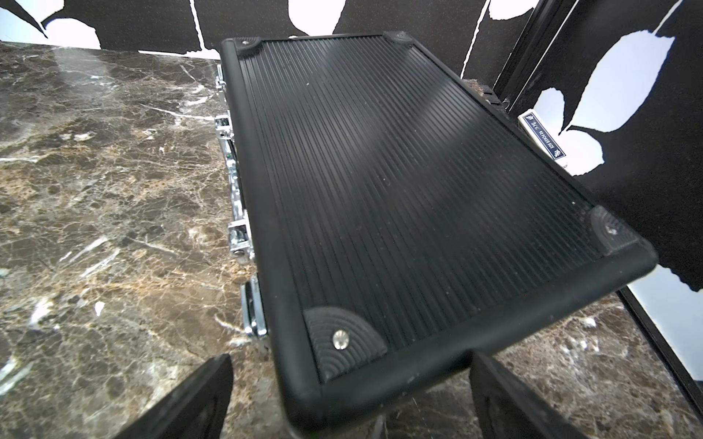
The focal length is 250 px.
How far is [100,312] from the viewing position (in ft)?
0.49

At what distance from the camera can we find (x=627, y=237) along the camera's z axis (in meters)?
0.13

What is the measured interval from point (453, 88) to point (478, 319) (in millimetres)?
193

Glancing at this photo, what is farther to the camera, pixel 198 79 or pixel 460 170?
pixel 198 79

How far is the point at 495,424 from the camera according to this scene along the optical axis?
0.08 metres

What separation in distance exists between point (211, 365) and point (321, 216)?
0.07 meters

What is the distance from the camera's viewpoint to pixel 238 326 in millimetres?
153

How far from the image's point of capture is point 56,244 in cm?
17.0

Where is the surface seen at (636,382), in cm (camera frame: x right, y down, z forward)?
(18.2, 9.2, 15.5)

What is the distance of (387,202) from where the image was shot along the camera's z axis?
13.7 centimetres

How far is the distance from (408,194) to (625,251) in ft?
0.38

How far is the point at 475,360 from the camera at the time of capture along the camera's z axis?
0.300 ft

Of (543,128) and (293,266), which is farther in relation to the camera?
(543,128)

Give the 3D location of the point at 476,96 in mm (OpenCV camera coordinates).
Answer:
(110, -103, 210)

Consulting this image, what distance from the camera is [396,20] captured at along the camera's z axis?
346 mm

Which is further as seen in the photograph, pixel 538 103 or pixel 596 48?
pixel 538 103

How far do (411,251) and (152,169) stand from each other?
0.23 m

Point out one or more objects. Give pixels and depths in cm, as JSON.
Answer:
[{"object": "flat black ribbed case", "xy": [418, 190], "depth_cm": 14.4}, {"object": "small card box", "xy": [544, 136], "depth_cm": 29.3}]
